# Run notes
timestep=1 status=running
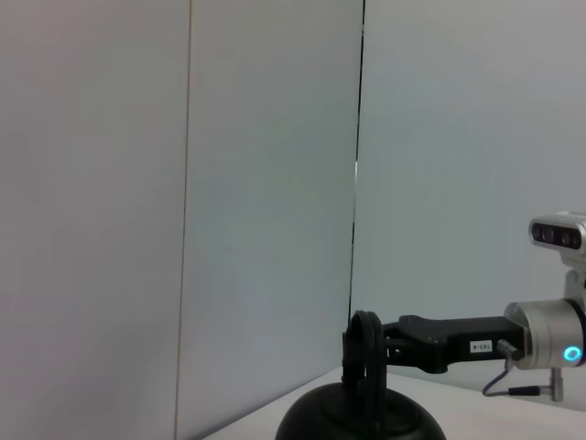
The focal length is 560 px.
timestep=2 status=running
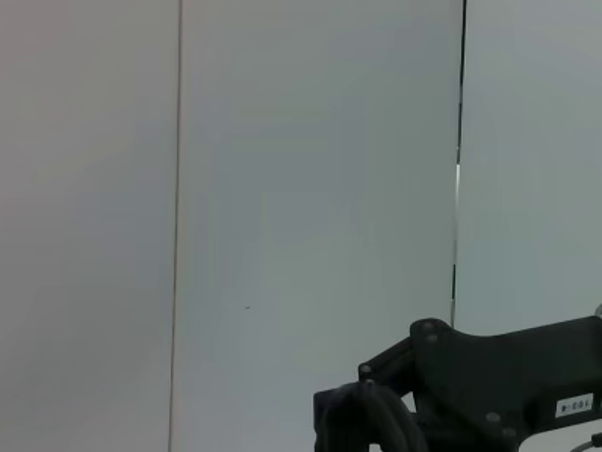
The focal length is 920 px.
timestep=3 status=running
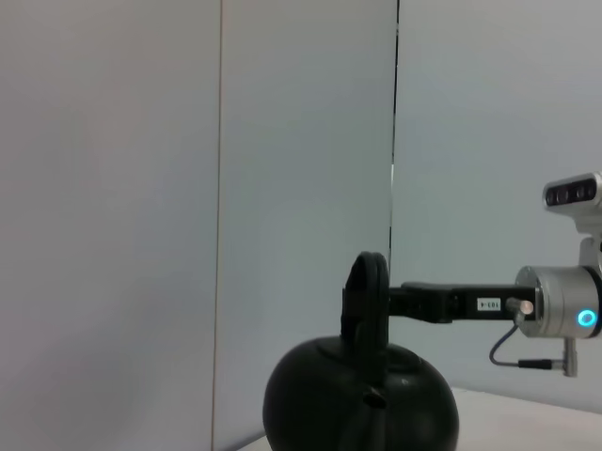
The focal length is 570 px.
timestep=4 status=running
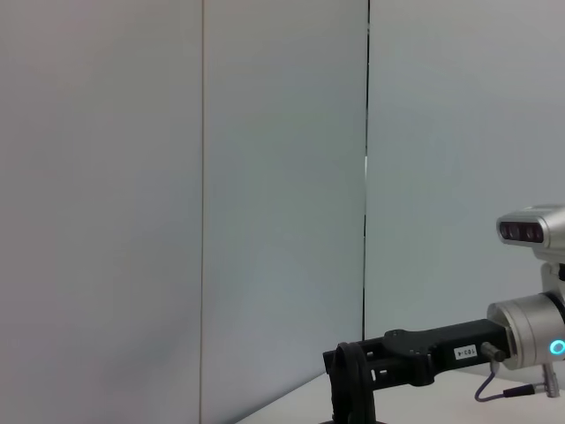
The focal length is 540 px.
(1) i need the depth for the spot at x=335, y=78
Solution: 0.847 metres
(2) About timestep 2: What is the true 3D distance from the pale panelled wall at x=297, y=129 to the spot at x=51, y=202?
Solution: 0.246 metres
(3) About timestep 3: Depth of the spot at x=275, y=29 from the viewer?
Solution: 0.676 metres
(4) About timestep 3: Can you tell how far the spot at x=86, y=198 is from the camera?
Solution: 0.475 metres
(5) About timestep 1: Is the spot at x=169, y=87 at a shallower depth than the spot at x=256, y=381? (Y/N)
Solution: Y
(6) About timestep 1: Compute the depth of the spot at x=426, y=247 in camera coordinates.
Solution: 0.889 metres
